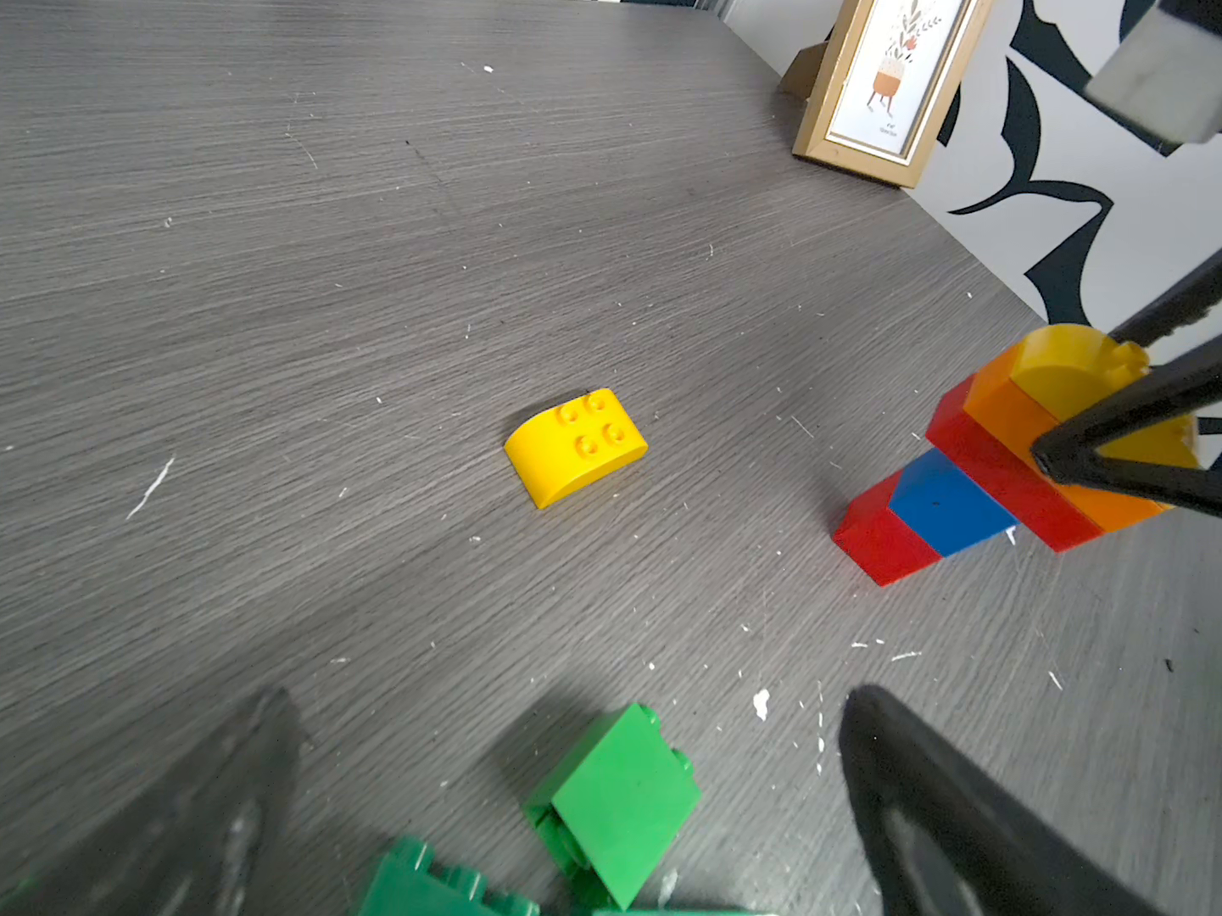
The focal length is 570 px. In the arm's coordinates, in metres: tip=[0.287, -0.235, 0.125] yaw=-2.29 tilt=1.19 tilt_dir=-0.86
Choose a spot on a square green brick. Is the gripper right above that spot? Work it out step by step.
Square green brick: at (612, 802)
Spot straight below the gripper: (440, 807)
Gap right in the picture ≈ 0.044 m
Gap up in the picture ≈ 0.000 m
Picture right, in the arm's axes = (cos(yaw), sin(yaw)) = (cos(-2.29), sin(-2.29)) = (-0.659, -0.752)
Picture up, in the arm's axes = (-sin(yaw), cos(yaw)) = (0.752, -0.659)
Move = gap right · picture right + gap up · picture up = 0.044 · (-0.659, -0.752) + 0.000 · (0.752, -0.659) = (-0.029, -0.033) m
New position = tip + move = (0.287, -0.235) + (-0.029, -0.033) = (0.258, -0.268) m
Distance to move = √((-0.029)² + (-0.033)²) = 0.044 m
Lined up (within 0.02 m)? 0.044 ≥ 0.02, so no
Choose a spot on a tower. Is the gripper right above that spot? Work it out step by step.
Tower: at (1001, 477)
Spot straight below the gripper: (440, 807)
Gap right in the picture ≈ 0.189 m
Gap up in the picture ≈ 0.099 m
Picture right, in the arm's axes = (cos(yaw), sin(yaw)) = (cos(-2.29), sin(-2.29)) = (-0.659, -0.752)
Picture up, in the arm's axes = (-sin(yaw), cos(yaw)) = (0.752, -0.659)
Move = gap right · picture right + gap up · picture up = 0.189 · (-0.659, -0.752) + 0.099 · (0.752, -0.659) = (-0.050, -0.207) m
New position = tip + move = (0.287, -0.235) + (-0.050, -0.207) = (0.237, -0.442) m
Distance to move = √((-0.050)² + (-0.207)²) = 0.213 m
Lined up (within 0.02 m)? 0.213 ≥ 0.02, so no
